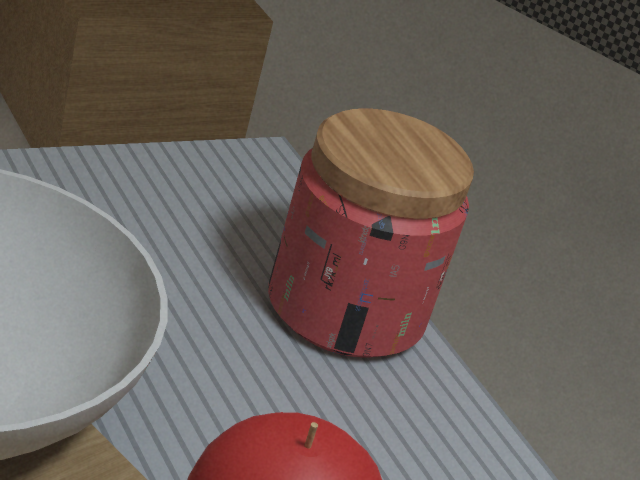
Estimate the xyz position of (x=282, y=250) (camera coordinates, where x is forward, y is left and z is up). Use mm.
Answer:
(633, 18, -5)

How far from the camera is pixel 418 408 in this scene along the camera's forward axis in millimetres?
616

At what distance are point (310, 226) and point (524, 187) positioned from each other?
5.861ft

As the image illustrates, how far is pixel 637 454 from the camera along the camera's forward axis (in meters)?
1.812

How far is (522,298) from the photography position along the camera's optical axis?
2.060 metres

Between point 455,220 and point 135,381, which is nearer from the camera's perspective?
point 135,381

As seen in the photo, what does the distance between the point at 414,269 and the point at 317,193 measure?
0.056m

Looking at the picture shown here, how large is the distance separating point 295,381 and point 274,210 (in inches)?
5.54

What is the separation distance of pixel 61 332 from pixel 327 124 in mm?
152

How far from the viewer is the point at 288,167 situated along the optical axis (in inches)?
30.17

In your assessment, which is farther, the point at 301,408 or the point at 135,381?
the point at 301,408

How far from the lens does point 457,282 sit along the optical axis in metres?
2.053

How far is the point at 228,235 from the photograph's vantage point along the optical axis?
0.695 meters

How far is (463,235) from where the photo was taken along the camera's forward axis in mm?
2171

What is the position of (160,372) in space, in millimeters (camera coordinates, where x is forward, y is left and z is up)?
(593, 71, -59)

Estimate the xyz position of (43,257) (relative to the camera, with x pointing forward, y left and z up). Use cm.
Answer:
(60.2, 12.4, -0.8)

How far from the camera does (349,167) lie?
1.926 ft

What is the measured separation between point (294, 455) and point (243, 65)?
1594mm

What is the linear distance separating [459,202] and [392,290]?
5.0 cm

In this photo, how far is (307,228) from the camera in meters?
0.609
